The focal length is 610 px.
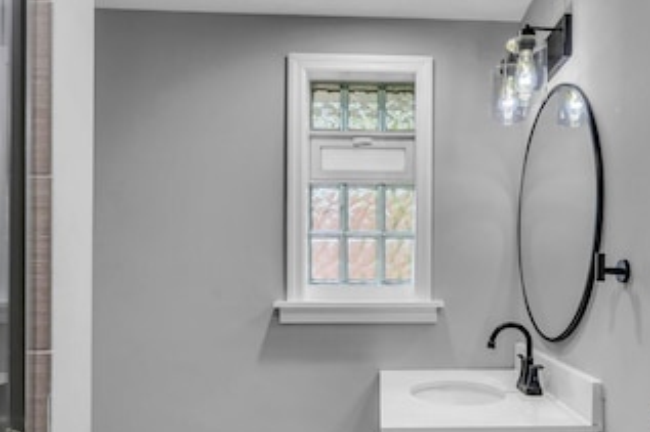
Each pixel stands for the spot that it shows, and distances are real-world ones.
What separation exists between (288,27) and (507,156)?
100 centimetres

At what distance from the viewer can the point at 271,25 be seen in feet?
8.35

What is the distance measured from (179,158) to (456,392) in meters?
1.38

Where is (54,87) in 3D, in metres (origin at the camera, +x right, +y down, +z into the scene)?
(-0.50, -0.24, 1.29)

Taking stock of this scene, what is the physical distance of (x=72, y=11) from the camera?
1.34 meters

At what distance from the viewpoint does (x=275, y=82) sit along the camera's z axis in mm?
2516

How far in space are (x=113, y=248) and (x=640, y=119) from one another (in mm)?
1945

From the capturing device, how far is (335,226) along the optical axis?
2.51m

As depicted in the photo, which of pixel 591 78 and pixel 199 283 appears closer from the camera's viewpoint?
pixel 591 78

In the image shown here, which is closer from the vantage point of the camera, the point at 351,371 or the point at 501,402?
the point at 501,402

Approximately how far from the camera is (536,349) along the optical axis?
210 centimetres

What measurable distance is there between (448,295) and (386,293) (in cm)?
25

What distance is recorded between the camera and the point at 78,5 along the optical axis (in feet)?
4.43

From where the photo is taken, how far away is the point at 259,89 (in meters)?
2.52

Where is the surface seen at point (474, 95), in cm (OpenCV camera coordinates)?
(61, -48, 244)

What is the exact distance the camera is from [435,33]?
2.49 meters

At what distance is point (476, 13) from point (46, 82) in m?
1.68

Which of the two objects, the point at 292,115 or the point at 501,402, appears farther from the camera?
the point at 292,115

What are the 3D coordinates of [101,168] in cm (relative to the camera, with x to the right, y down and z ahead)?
(-82, -17, 251)

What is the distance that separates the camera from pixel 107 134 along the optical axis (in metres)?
2.53

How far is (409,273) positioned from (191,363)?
36.0 inches
